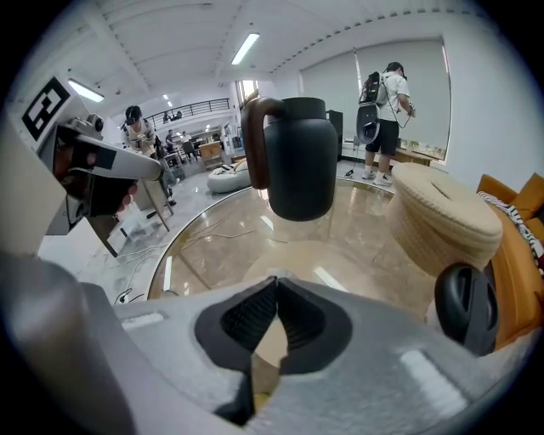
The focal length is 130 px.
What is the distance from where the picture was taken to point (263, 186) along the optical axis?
0.16 m

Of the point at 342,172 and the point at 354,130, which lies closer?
the point at 342,172

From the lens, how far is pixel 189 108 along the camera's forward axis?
204.40 inches

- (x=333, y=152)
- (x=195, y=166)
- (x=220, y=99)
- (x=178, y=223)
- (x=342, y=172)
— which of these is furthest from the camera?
(x=220, y=99)

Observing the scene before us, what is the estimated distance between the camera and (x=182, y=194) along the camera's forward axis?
1992mm

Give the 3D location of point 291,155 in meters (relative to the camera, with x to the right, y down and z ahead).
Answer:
(0.022, -0.082, 0.171)

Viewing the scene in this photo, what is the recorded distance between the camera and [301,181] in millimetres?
192

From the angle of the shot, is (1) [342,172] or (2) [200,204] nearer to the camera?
(2) [200,204]

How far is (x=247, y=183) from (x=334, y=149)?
63.87 inches

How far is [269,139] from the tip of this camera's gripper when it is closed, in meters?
0.17

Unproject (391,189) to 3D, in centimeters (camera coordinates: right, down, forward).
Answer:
(143.4, -29.3, 125.3)

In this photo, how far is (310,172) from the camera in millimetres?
184

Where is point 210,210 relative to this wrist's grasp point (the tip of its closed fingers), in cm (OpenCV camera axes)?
(-18.2, -6.2, 23.7)

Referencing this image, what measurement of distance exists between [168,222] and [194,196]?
679 millimetres

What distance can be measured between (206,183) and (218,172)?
3.020 ft

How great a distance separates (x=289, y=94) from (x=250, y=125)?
15.387 ft

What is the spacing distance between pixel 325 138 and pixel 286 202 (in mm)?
116

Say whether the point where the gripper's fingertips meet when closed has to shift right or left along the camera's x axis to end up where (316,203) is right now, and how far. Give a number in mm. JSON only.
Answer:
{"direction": "right", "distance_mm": 77}

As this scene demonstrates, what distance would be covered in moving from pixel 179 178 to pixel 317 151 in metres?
4.20

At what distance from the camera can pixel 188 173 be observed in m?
3.43

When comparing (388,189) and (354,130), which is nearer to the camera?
(388,189)

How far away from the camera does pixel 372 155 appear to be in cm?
139.8

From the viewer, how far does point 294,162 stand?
176mm

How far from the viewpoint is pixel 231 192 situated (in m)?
1.69

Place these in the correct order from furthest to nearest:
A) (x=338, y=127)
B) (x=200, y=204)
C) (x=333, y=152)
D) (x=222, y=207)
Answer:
(x=338, y=127), (x=200, y=204), (x=222, y=207), (x=333, y=152)

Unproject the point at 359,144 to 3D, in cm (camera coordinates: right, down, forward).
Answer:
(176.5, -145.9, 223.8)
